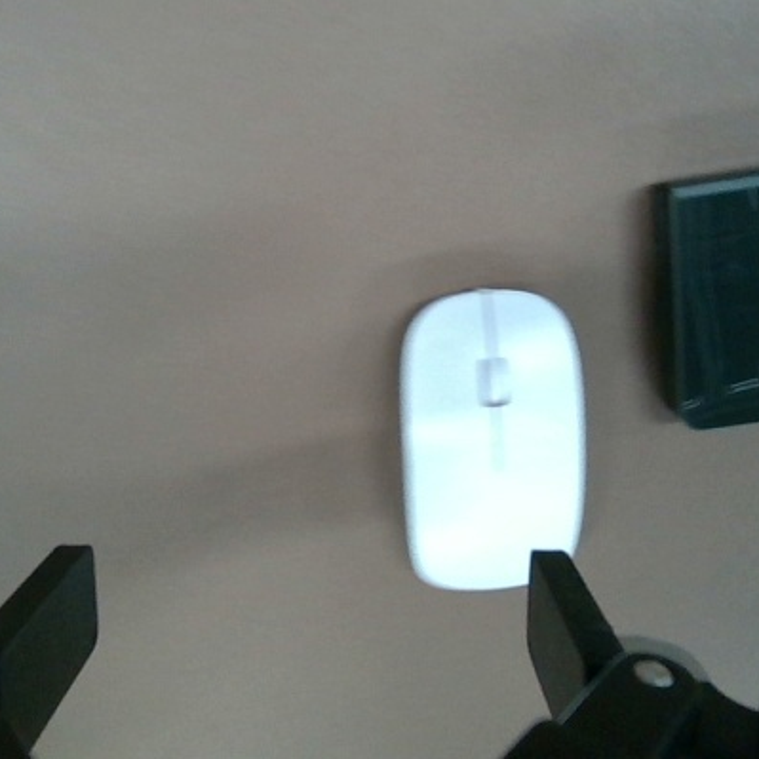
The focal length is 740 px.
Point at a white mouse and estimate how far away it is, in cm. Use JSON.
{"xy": [493, 389], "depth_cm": 22.8}
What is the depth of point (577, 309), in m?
0.246
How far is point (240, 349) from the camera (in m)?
0.249
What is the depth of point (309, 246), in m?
0.239
